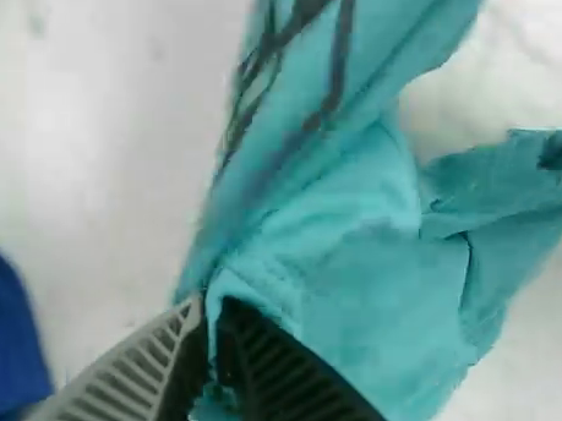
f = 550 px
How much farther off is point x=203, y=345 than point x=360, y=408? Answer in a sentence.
The difference in camera distance, point x=203, y=345 minus point x=360, y=408, is 2.6 centimetres.

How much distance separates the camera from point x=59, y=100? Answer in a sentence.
The estimated depth of point x=59, y=100 from the camera is 30.4 centimetres.

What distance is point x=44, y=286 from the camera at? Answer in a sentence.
The photo places point x=44, y=286 at a depth of 31.0 centimetres.

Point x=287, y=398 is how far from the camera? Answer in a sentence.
The camera is separated from point x=287, y=398 by 9.8 centimetres.

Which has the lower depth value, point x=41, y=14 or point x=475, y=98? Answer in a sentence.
In the comparison between point x=41, y=14 and point x=475, y=98, the closer to the camera is point x=475, y=98.

